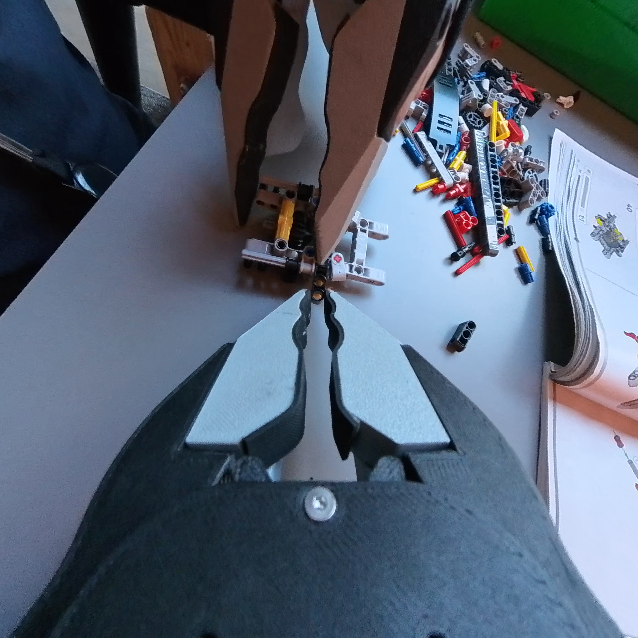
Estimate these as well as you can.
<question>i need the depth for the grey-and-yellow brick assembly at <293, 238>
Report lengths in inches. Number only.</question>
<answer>6.2</answer>
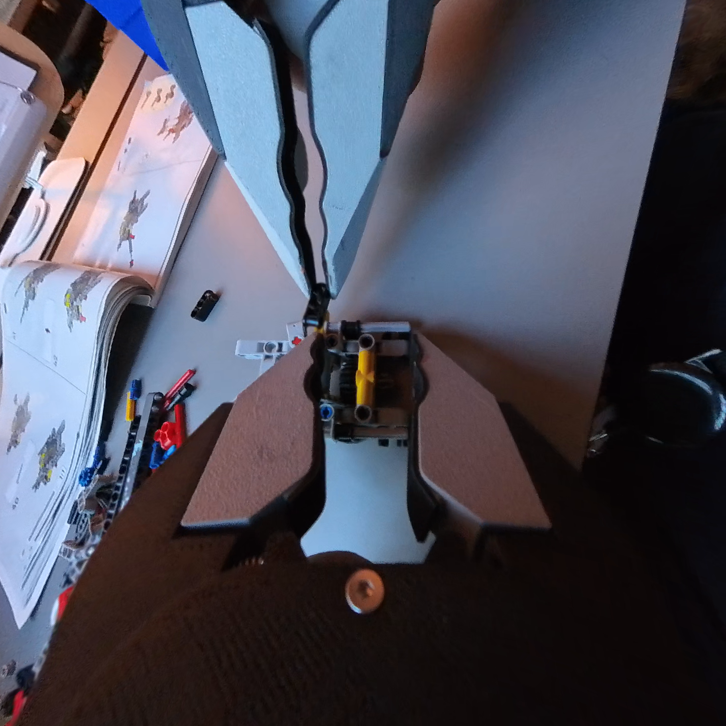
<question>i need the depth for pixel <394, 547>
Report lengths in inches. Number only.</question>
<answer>5.3</answer>
